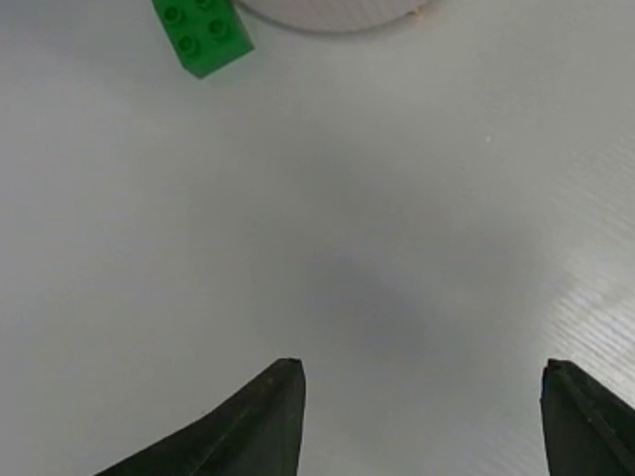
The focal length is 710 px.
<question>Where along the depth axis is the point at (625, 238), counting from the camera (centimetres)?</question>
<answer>30.9 centimetres</answer>
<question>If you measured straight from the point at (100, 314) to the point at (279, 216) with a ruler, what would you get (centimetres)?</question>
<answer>10.3 centimetres</answer>
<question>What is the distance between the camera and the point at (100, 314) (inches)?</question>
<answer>14.7 inches</answer>
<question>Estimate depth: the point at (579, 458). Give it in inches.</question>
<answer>4.2 inches</answer>
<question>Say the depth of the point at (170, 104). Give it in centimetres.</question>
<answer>36.9 centimetres</answer>
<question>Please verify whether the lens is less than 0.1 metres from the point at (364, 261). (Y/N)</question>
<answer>N</answer>
